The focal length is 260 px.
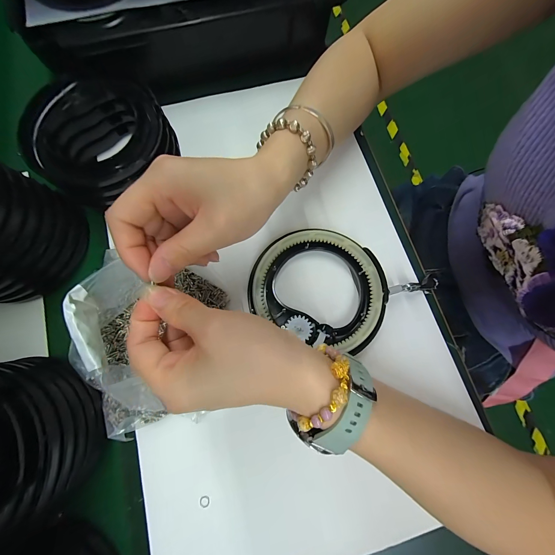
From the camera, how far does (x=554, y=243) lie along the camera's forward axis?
0.150 meters

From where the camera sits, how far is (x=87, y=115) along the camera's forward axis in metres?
0.266

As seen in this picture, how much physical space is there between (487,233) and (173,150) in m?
0.338

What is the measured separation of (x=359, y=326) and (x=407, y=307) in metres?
0.062

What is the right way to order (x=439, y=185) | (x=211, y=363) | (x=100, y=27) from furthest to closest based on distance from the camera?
(x=439, y=185) > (x=100, y=27) > (x=211, y=363)

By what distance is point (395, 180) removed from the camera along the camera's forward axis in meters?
1.192

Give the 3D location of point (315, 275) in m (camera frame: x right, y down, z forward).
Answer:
(0.042, -0.002, 0.278)

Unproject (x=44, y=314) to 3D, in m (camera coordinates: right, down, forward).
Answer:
(-0.244, 0.039, 0.269)

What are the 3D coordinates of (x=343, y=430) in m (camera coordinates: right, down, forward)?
(0.036, 0.085, 0.142)

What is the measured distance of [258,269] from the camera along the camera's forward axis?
0.827 feet

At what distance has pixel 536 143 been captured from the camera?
0.176 metres

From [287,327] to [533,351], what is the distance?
0.960 feet

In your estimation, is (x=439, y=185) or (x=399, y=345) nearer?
(x=399, y=345)

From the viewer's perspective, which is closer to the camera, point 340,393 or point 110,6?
point 340,393

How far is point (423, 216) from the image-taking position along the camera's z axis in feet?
1.202

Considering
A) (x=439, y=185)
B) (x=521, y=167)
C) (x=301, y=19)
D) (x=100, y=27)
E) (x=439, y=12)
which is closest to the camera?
(x=521, y=167)

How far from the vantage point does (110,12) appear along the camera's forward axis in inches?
10.25

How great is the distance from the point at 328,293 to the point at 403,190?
269 millimetres

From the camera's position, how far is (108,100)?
0.266 metres

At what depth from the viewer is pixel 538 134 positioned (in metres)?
0.175

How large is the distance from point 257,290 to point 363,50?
240 mm

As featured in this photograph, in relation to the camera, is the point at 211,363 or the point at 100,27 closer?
the point at 211,363

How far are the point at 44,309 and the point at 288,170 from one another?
0.292 meters
